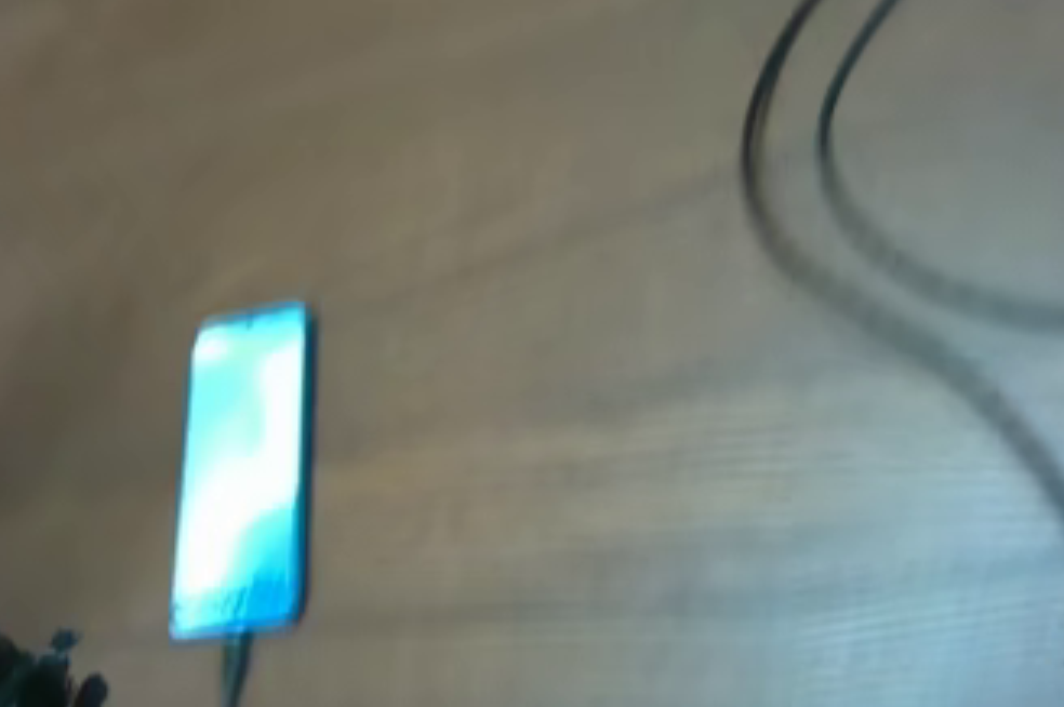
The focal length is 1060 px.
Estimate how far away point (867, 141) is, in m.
0.467
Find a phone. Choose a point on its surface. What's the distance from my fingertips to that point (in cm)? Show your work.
Where the fingertips would meet: at (572, 695), depth ≈ 9.5 cm
Phone: at (241, 539), depth ≈ 51.3 cm
Forward = object depth − fingertip depth = 51.3 − 9.5 = 41.8 cm
Right of the fingertips ≈ -16.2 cm
Down from the fingertips ≈ 7.8 cm
Total distance = √(forward² + right² + down²) = √(41.8² + (-16.2)² + 7.8²) = 45.5 cm
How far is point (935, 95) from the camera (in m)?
0.462
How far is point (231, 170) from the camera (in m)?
0.617
